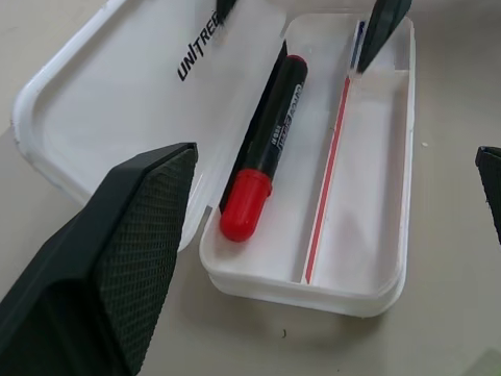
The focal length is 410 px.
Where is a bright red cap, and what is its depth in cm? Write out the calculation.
Location: (252, 188)
Endpoints: (231, 240), (259, 171)
Span in pixels = √((259 - 231)² + (240 - 171)²) = 74 px
True span ≈ 3.5 cm
Depth = focal length · true span / span in pixels = 410 · 3.5 / 74 = 19.4 cm
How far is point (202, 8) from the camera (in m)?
0.209
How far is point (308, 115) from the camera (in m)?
0.245
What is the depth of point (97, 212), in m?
0.065
